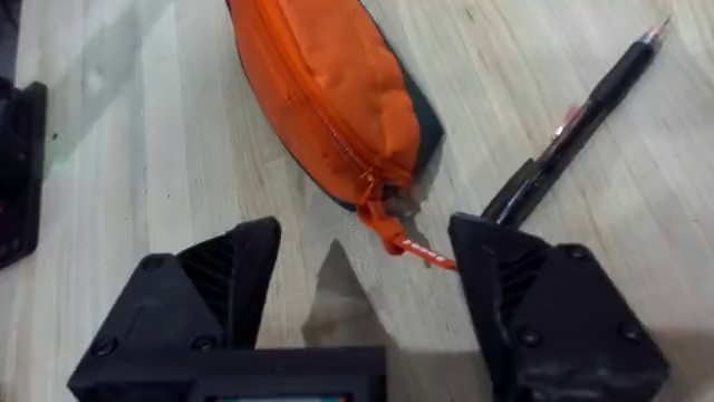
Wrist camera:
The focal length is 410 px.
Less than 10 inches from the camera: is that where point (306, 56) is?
yes
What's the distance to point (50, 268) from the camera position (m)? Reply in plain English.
From the lens, point (50, 268) is about 0.374 meters away.
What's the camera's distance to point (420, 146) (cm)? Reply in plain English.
Along the camera's viewing axis, point (420, 146) is 22.4 centimeters out.
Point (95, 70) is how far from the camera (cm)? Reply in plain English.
Relative to the camera, point (95, 70) sits at a depth of 42.5 centimeters.
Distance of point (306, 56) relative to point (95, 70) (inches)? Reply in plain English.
A string stretched from point (95, 70) to point (306, 56) would measure 14.3 inches.
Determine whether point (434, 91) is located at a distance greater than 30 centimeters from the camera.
no
